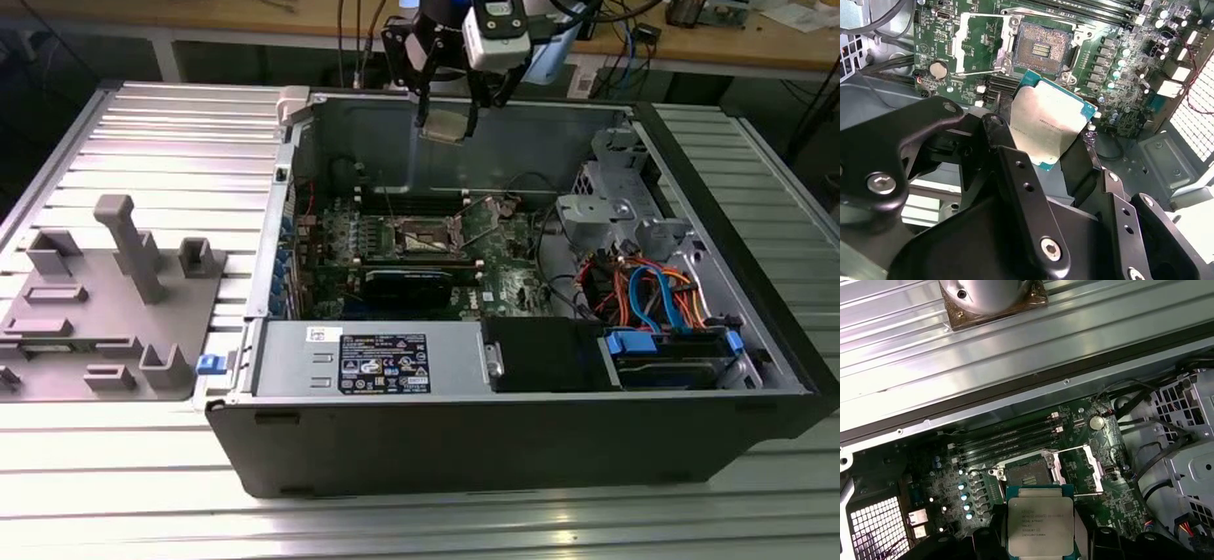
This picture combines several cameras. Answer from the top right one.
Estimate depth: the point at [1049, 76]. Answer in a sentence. Along the camera's viewing axis, the point at [1049, 76] is 30.7cm out.
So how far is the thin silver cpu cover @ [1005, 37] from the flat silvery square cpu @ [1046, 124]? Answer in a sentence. The direct distance between the thin silver cpu cover @ [1005, 37] and the flat silvery square cpu @ [1046, 124] works out to 16.7cm.
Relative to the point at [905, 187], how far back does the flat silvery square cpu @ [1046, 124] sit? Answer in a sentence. Depth-wise, the flat silvery square cpu @ [1046, 124] exceeds the point at [905, 187] by 8.1cm.
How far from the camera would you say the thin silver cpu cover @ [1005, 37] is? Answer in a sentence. In camera coordinates, the thin silver cpu cover @ [1005, 37] has a depth of 27.3cm.
